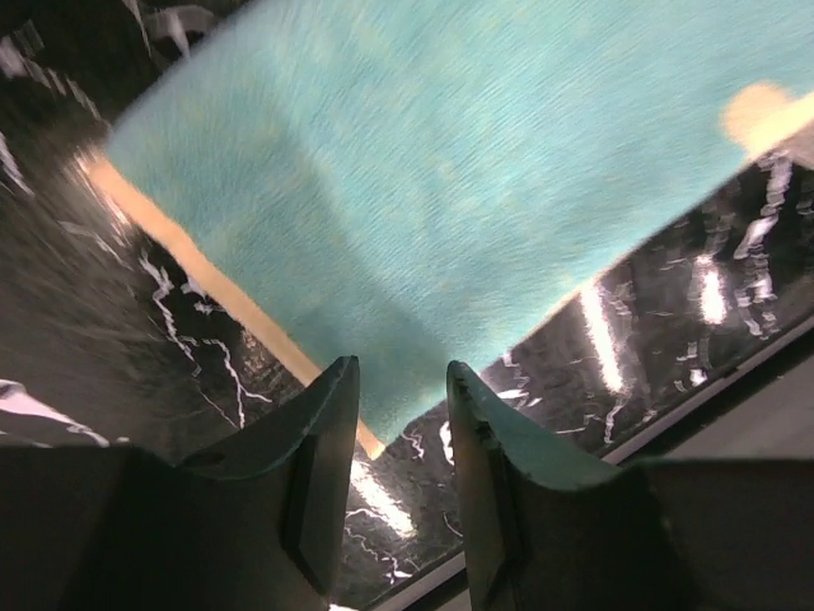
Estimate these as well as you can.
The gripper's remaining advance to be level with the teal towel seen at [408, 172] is 4 centimeters.
